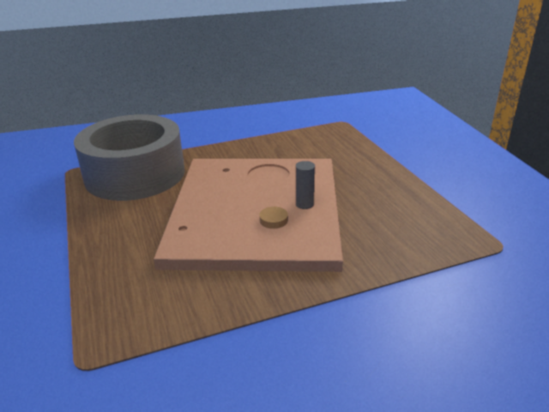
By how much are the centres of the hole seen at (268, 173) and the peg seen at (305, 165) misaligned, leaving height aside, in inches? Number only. 2.7
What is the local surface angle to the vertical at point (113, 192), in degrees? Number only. 0
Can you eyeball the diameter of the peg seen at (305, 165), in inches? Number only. 0.7
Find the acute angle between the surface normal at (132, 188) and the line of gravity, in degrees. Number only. 90
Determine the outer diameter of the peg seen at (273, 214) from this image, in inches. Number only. 1.0
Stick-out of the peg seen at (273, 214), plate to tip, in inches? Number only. 0.3
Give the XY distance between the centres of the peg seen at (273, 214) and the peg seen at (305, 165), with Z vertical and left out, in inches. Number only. 1.5
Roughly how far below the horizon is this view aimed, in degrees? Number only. 32
